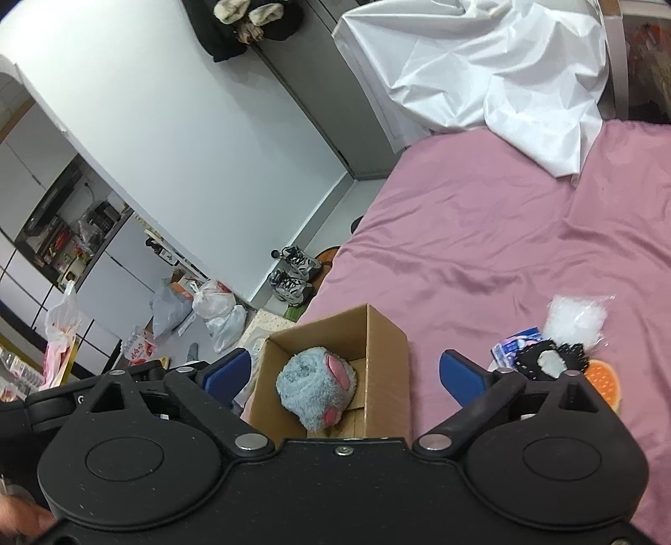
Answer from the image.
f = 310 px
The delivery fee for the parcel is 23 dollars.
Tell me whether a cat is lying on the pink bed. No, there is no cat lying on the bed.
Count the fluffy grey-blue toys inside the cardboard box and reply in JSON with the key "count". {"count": 1}
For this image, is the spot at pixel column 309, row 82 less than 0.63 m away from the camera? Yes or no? No
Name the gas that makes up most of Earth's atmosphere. Nitrogen
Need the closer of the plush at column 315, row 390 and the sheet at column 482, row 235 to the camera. plush
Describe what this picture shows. A black two-jawed gripper is in front of a bed with a pink cover, with a fluffy toy in a cardboard box between its jaws, a few small items on the bed, and shoes, bags and a kitchen area in the background.
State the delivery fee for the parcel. The delivery fee for the parcel is 23 dollars.
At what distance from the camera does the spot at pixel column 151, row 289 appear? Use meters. 2.12
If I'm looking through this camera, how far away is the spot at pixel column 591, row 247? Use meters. 0.27
